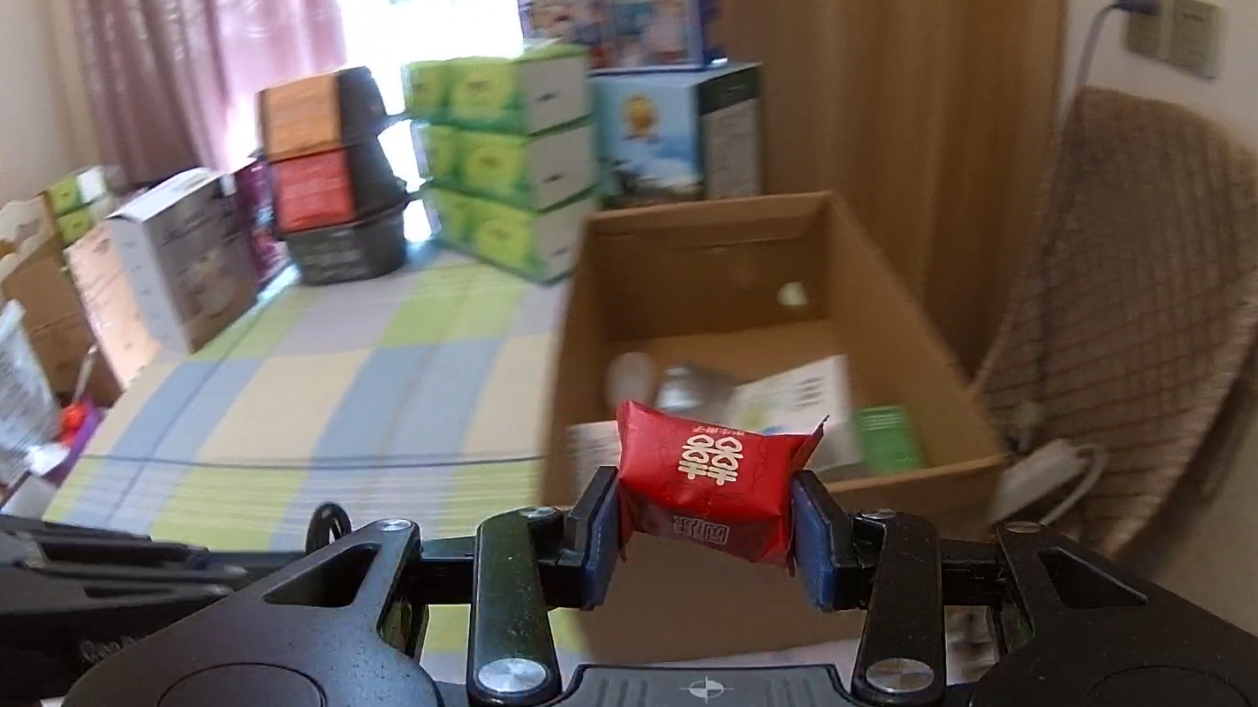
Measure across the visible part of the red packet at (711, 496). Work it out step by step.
Actual size ≈ 2.6 cm
Endpoints: (706, 546), (719, 425)
Apparent size = √((719 - 706)² + (546 - 425)²) = 122 px
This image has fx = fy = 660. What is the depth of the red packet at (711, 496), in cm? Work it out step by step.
Distance = focal length · actual size / apparent size = 660 · 2.6 / 122 = 14.1 cm
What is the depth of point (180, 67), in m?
1.269
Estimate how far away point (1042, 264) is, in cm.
81.9
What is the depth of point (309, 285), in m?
0.747
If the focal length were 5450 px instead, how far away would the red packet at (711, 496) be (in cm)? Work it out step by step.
Distance = focal length · actual size / apparent size = 5450 · 2.6 / 122 = 116.1 cm
